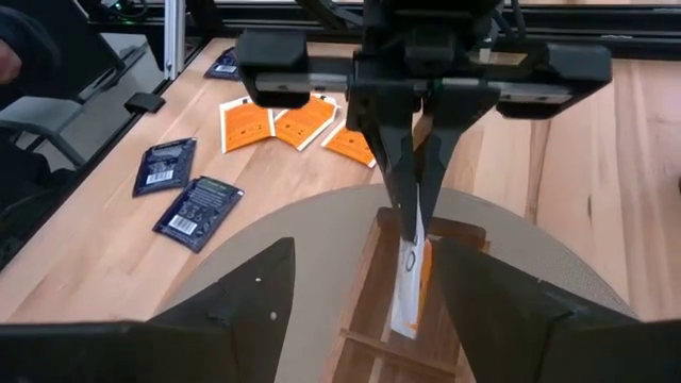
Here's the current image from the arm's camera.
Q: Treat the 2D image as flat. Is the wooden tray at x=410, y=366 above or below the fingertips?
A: Below.
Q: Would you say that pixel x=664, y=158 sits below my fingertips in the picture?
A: No.
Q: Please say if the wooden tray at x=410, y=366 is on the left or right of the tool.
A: Right.
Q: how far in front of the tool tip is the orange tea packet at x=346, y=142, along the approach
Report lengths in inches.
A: Approx. 10.6 inches.
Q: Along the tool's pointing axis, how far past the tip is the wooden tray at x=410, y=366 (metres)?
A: Approx. 0.060 metres.
